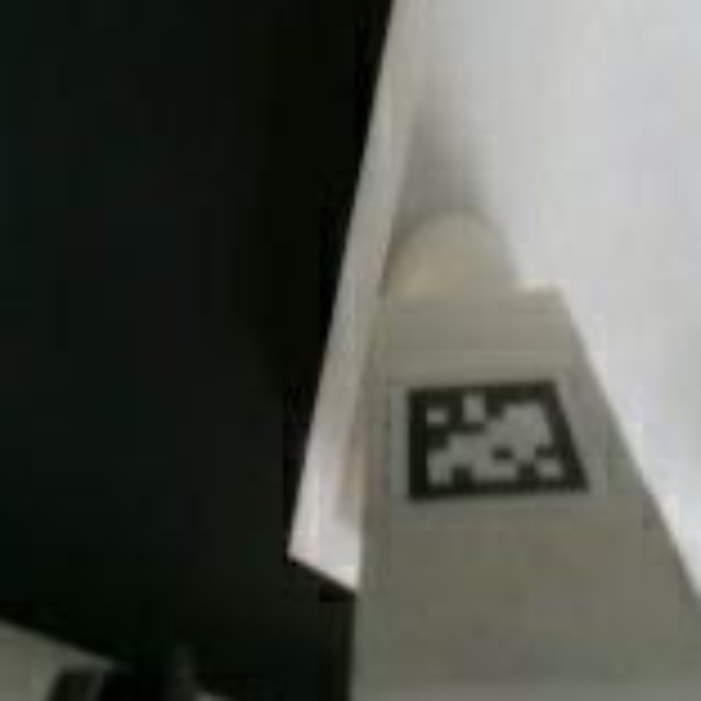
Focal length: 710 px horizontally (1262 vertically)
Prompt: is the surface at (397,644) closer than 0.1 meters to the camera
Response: Yes

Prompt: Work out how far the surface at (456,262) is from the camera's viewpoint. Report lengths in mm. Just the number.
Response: 145

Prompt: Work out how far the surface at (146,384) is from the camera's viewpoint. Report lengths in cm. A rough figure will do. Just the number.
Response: 16

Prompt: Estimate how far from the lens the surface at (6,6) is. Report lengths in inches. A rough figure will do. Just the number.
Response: 6

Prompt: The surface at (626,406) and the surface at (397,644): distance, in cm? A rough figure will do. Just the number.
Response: 11

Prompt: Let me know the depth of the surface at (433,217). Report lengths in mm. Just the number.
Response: 150

